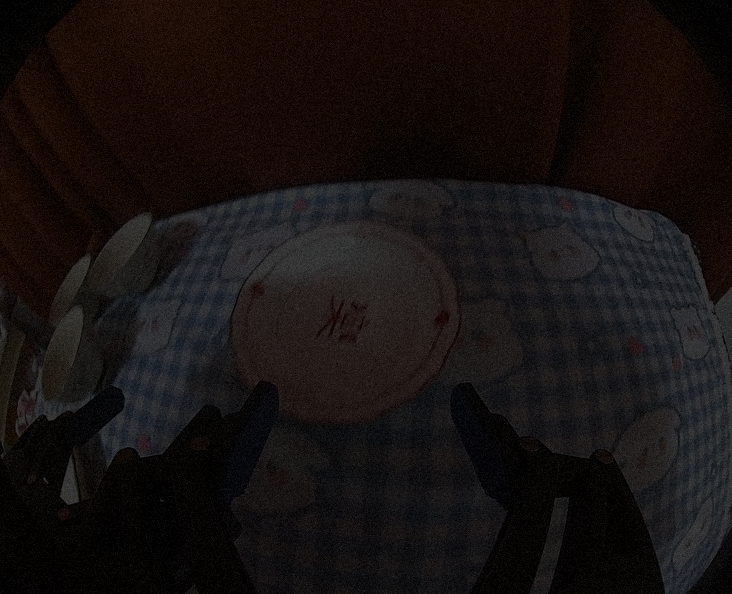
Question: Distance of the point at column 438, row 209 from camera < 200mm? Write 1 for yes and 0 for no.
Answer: 0

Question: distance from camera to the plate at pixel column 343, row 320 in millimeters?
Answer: ~228mm.

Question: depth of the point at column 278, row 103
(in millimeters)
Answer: ~238mm.

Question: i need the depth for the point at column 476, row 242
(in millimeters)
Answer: ~263mm.

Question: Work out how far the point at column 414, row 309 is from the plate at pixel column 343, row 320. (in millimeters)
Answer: ~58mm.

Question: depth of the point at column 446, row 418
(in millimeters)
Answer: ~183mm.

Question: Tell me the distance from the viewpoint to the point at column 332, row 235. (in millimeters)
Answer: ~249mm.

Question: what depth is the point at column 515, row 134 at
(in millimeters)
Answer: ~236mm.

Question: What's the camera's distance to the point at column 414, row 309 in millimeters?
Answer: ~220mm.

